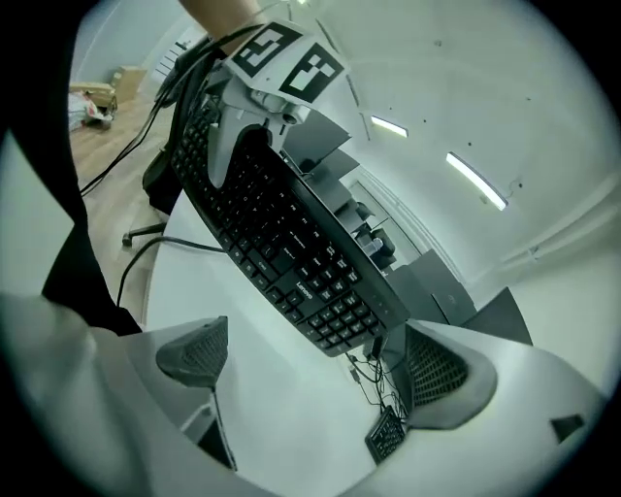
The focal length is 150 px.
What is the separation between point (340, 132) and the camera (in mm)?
696

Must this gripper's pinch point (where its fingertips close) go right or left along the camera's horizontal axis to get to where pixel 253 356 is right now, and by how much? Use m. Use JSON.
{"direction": "left", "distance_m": 0.068}

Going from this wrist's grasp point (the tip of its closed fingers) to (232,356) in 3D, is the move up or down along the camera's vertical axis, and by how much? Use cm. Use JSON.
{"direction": "down", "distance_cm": 7.2}

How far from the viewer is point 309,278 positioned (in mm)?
168

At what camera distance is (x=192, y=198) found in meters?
0.170

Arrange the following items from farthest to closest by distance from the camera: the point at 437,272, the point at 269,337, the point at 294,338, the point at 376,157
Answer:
the point at 376,157 → the point at 437,272 → the point at 294,338 → the point at 269,337

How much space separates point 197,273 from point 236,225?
0.083 m

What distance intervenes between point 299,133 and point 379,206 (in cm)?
366.8

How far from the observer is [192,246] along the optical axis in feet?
0.561

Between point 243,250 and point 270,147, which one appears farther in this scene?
point 243,250

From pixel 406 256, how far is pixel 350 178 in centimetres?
287.8

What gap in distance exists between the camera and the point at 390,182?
11.088 feet

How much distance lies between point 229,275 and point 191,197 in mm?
129

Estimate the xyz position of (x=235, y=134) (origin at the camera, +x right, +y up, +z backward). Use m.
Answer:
(-0.071, 0.107, -0.105)

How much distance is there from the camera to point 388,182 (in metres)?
3.417

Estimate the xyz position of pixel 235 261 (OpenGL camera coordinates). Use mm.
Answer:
(-103, -16, -182)

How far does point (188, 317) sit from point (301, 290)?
5.31 inches

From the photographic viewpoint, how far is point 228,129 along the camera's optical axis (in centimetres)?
9.6

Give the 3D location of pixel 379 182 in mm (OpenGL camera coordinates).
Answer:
(1824, 1802, -3544)

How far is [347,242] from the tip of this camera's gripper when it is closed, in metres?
0.087

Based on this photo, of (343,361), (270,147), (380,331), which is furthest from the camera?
(343,361)

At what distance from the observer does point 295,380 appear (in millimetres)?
175

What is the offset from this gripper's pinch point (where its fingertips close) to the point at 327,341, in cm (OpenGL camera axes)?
(2.9, -7.6, -8.0)

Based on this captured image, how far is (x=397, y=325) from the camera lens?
162 millimetres

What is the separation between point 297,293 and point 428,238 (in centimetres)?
349.0

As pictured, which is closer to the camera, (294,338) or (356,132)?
(294,338)
